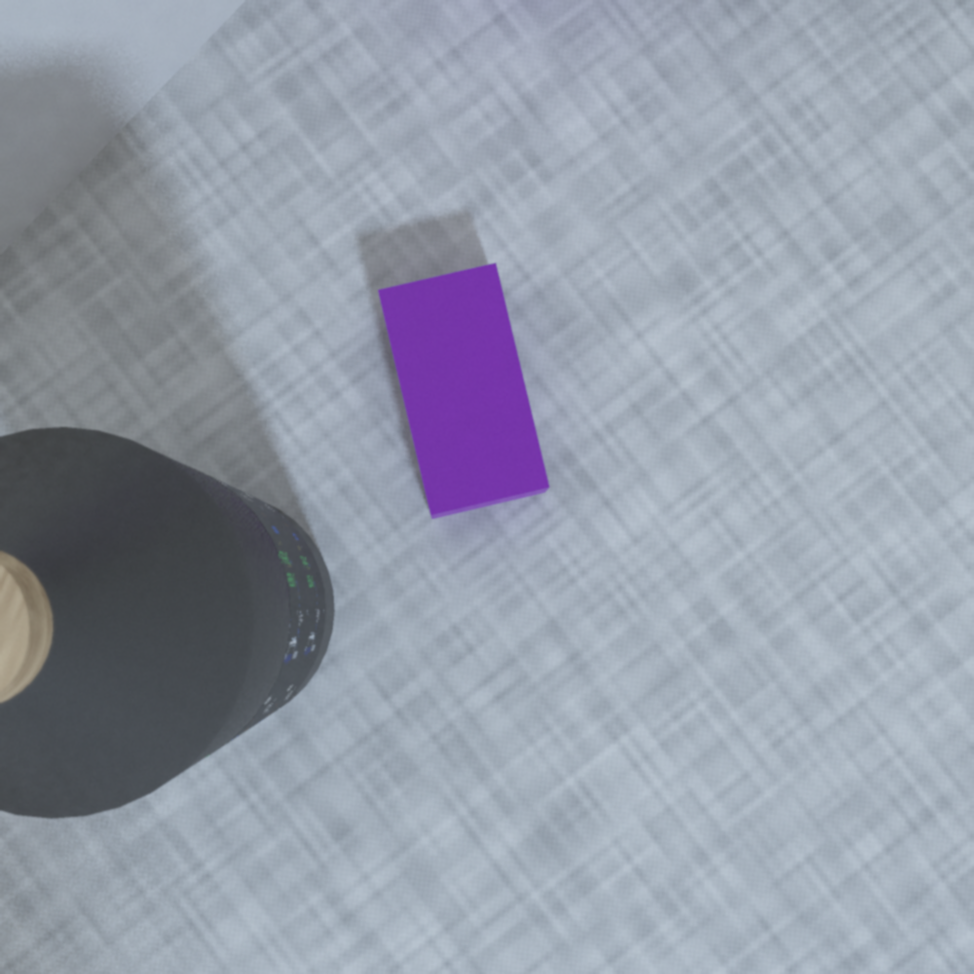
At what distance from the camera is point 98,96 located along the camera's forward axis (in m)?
0.56

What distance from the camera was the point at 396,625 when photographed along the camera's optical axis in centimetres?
58.3

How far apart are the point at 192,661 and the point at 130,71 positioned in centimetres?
30.3

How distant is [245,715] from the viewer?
15.57 inches

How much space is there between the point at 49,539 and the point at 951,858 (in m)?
0.40

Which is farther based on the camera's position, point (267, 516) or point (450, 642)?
point (450, 642)

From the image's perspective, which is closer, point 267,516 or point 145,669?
point 145,669

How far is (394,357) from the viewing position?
55.9cm

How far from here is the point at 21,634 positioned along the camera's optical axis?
0.27 m

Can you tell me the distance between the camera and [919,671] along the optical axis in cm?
58.6

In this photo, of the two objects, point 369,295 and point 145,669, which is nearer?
point 145,669

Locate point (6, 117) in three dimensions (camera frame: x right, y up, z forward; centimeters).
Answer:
(-15.7, 12.1, 50.9)

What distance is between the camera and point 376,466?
58.7cm

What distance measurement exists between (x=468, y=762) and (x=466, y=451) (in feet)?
0.39

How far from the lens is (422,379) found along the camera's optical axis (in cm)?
55.9

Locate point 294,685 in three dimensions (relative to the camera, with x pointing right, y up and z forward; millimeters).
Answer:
(-62, -64, 505)

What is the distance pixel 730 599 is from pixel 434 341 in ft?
0.49

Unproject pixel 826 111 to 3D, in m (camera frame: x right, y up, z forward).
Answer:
(0.131, 0.145, 0.599)

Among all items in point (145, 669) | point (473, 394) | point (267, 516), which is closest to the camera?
point (145, 669)

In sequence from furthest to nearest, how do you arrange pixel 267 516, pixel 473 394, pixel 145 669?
pixel 473 394 → pixel 267 516 → pixel 145 669

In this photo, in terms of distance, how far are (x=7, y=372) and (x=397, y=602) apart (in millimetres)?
171

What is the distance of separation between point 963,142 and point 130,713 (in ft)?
1.38

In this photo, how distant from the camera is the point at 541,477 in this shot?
55.7cm
